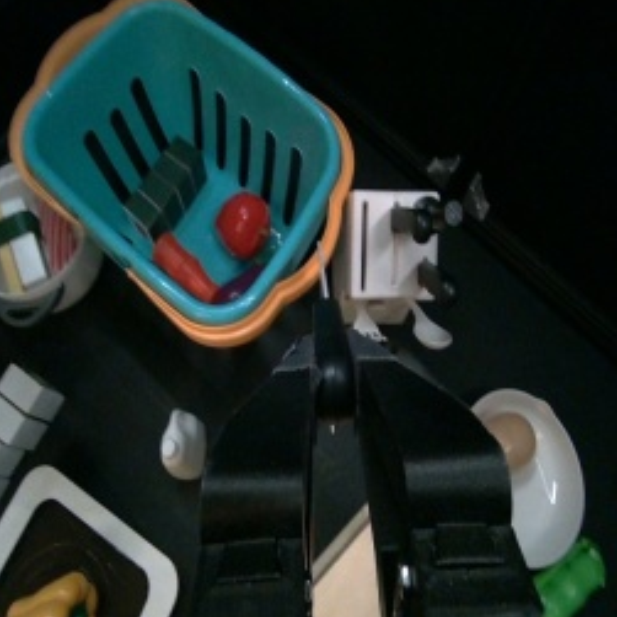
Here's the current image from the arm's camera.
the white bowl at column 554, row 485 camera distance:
0.375 meters
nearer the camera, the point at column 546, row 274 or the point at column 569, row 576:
The point at column 569, row 576
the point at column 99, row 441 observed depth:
0.379 meters
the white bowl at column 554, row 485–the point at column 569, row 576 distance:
0.061 meters
